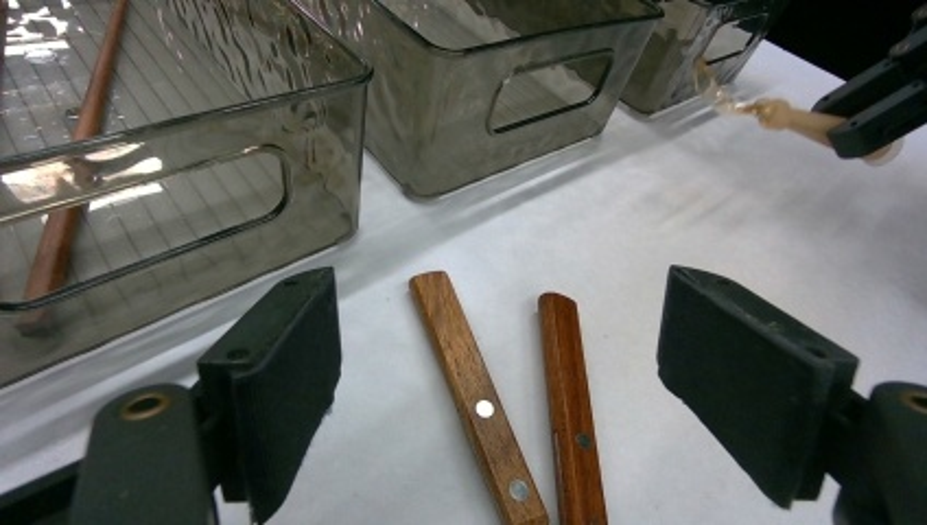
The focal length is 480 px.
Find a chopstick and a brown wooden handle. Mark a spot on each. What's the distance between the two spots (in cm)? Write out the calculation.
Chopstick: pixel (53, 254), depth ≈ 16.2 cm
Brown wooden handle: pixel (482, 410), depth ≈ 15.5 cm
Gap across the image ≈ 15.7 cm
Depth gap = 16.2 − 15.5 = 0.7 cm
Distance = √(gap across the image² + depth gap²) = √(15.7² + 0.7²) = 15.7 cm
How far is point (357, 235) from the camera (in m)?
0.207
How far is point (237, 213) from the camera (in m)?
0.199
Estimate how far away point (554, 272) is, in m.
0.216
